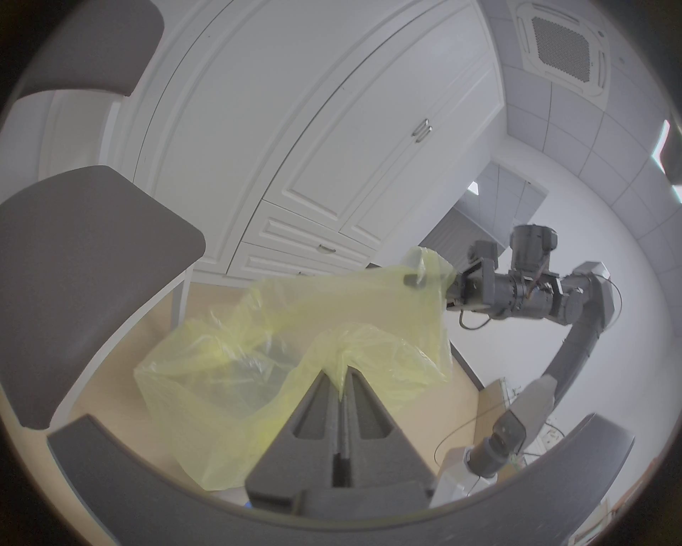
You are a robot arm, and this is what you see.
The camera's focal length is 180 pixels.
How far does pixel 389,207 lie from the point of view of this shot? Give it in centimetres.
91.9 centimetres
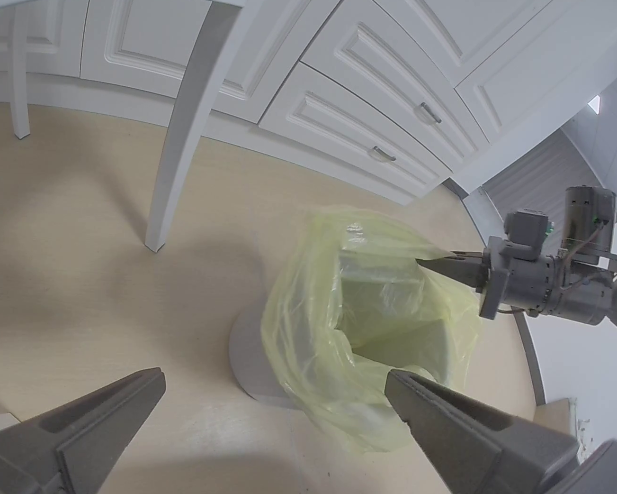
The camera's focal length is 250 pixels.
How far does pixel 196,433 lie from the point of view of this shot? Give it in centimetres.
25.6 centimetres
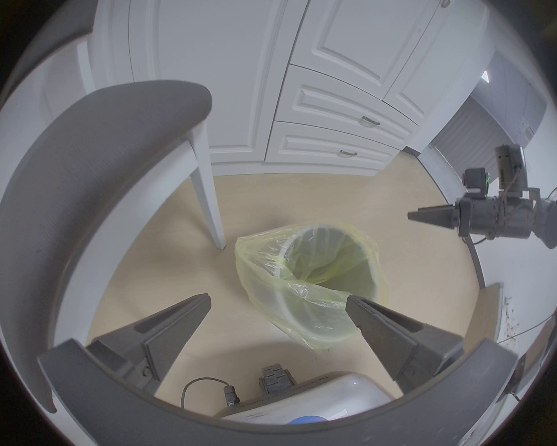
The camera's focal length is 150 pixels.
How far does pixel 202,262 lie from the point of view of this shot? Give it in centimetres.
43.8 centimetres
